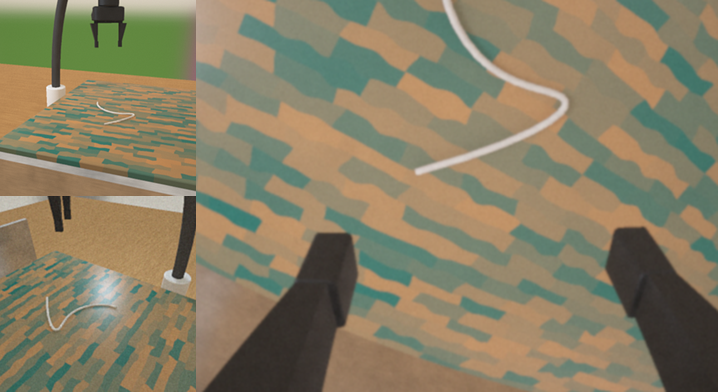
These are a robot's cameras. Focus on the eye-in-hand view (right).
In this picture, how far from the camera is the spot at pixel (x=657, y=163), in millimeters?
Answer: 381
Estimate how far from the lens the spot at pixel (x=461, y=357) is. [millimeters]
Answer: 508
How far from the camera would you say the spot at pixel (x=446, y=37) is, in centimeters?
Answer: 31.6
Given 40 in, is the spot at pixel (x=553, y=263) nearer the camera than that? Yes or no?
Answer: yes
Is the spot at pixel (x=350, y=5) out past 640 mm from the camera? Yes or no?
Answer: no
